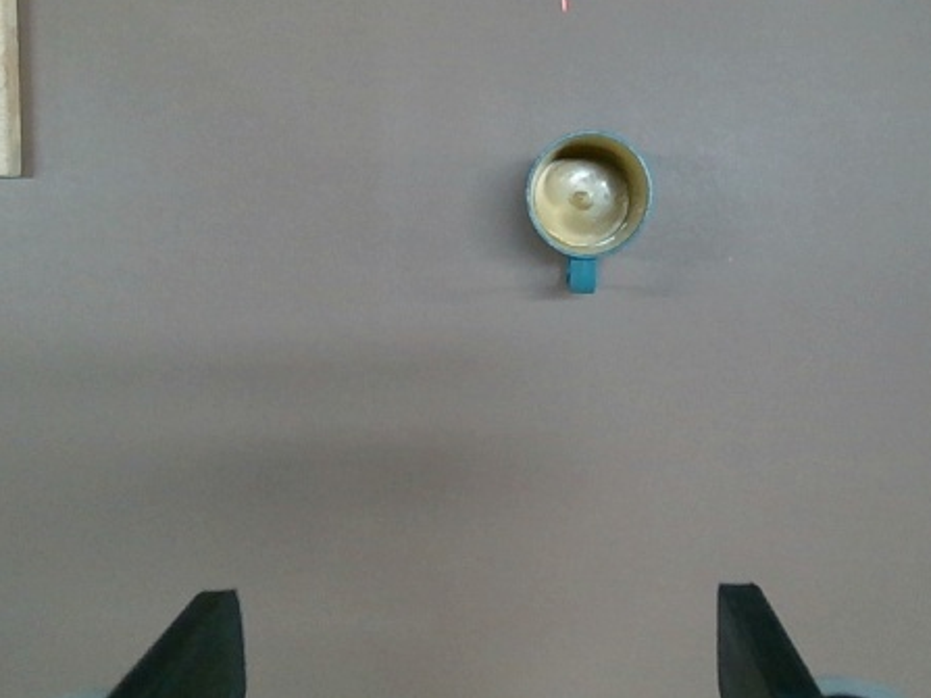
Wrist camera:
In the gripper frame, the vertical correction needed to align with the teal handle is 3.6 cm up.
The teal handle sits 59.5 cm from the camera.
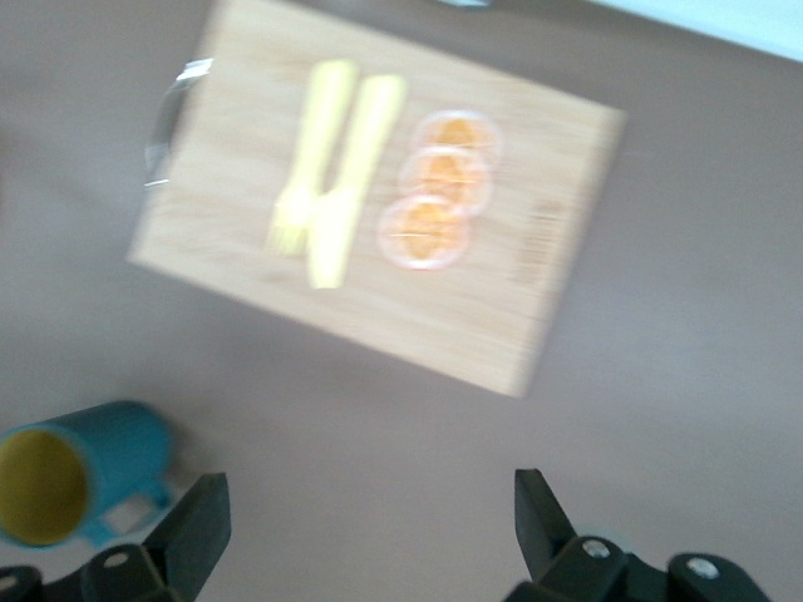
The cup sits 35.5 cm from the camera.
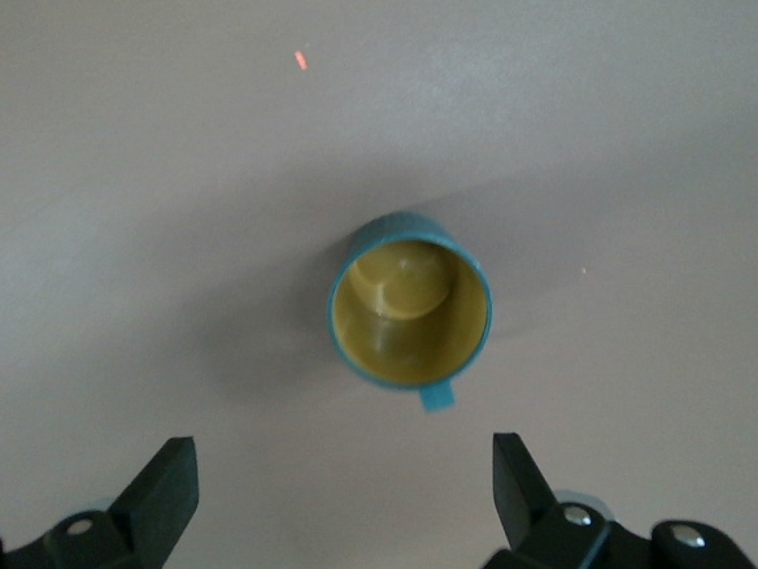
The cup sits 33.8 cm from the camera.
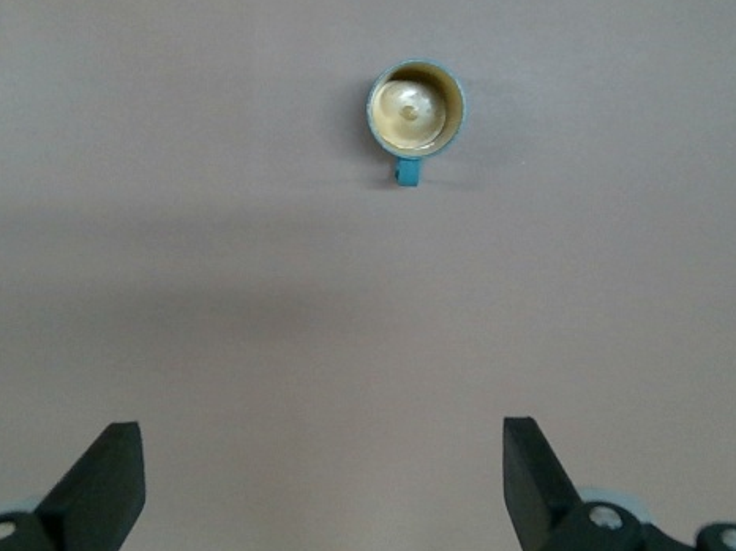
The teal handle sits 57.2 cm from the camera.
